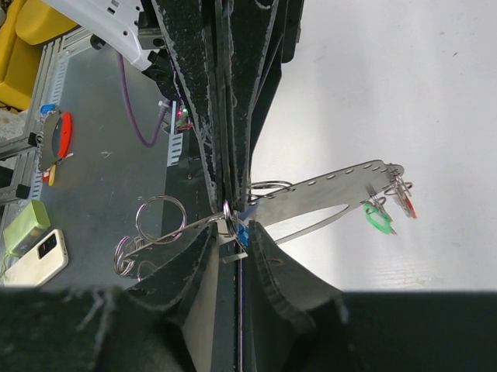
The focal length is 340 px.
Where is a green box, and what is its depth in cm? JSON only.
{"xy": [28, 226], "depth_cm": 64.0}
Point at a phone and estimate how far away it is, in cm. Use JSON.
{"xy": [44, 260], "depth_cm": 61.6}
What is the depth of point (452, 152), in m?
0.369
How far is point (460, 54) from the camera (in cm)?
39.7
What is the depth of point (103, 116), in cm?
68.4
